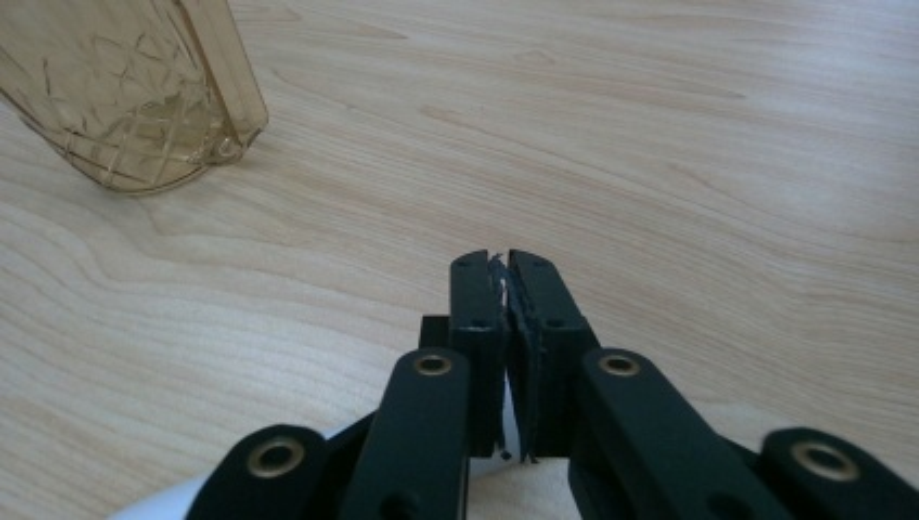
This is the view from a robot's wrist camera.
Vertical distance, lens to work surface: 148 mm
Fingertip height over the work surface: 51 mm
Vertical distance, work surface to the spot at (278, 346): 0 mm
